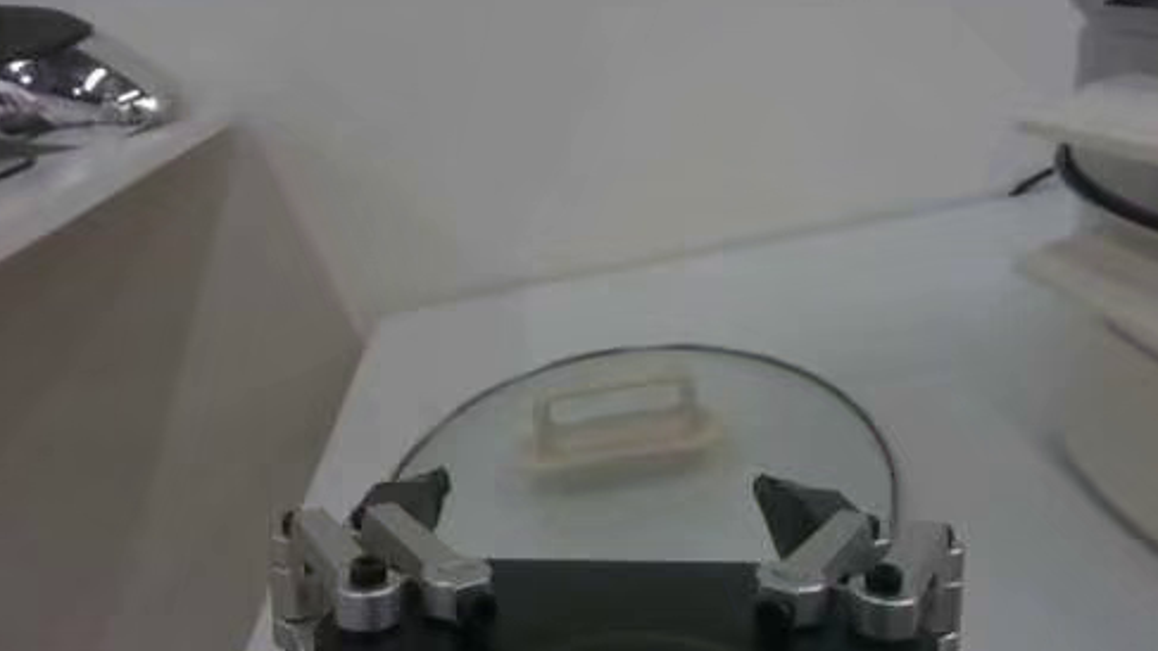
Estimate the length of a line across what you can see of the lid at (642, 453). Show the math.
Actual size ≈ 28.2 cm
Edge pixels: (410, 453), (890, 453)
Size in pixels = 890 − 410 = 480 px
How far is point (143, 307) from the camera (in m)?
0.692
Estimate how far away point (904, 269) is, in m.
0.603
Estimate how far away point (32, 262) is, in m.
0.667
